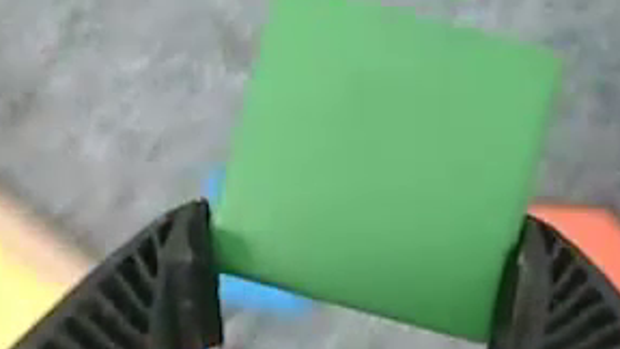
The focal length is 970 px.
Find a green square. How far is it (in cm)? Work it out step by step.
Pixel: (390, 145)
Edges: (240, 120), (528, 201)
Size in the image = √((528 − 240)² + (201 − 120)²) = 299 px
Actual size ≈ 3.6 cm
Depth = focal length × actual size ÷ size in the image = 970 × 3.6 ÷ 299 = 11.7 cm
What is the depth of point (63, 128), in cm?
27.1
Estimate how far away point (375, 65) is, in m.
0.117
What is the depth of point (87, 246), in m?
0.266
